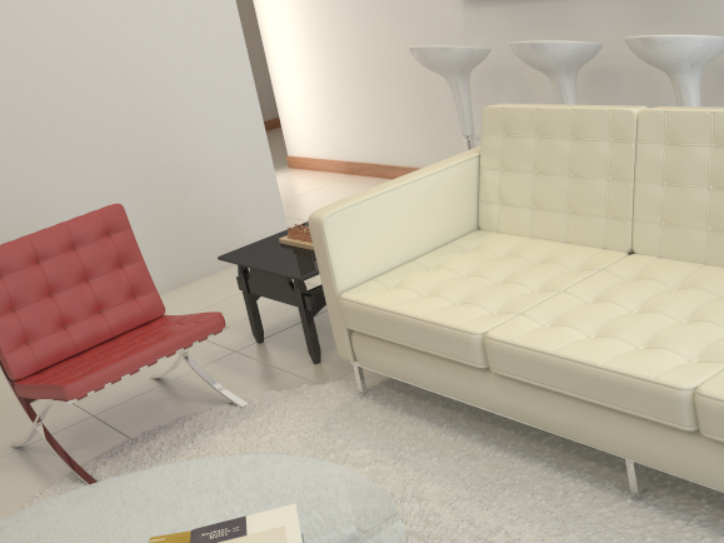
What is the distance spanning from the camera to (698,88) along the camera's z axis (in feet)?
15.9

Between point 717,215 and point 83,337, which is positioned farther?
point 83,337

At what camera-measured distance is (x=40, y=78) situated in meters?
5.48

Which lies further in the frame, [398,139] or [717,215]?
[398,139]

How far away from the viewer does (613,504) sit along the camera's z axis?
3209mm

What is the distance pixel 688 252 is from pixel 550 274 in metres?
0.46

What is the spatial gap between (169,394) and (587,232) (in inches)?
73.9

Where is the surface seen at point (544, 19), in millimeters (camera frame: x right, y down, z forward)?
(982, -1353, 5872)

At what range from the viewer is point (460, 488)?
3.47 m

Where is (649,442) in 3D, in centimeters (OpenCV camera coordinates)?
(77, 46, 303)

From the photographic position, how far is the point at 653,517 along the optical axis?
10.2ft

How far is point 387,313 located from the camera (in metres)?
3.84

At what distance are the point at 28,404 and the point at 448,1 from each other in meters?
3.50

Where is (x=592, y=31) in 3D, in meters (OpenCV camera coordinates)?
(1.19, -1.23, 5.64)

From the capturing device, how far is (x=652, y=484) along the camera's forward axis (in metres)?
3.27

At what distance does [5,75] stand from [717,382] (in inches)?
152

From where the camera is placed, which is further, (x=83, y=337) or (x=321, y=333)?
(x=321, y=333)

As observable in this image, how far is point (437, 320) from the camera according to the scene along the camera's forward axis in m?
3.64

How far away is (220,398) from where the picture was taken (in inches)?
178

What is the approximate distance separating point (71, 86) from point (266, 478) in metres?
3.28

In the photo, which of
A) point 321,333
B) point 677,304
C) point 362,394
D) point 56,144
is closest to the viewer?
point 677,304

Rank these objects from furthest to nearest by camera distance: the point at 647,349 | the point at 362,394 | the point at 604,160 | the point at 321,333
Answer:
the point at 321,333, the point at 362,394, the point at 604,160, the point at 647,349

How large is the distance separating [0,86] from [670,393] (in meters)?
3.77
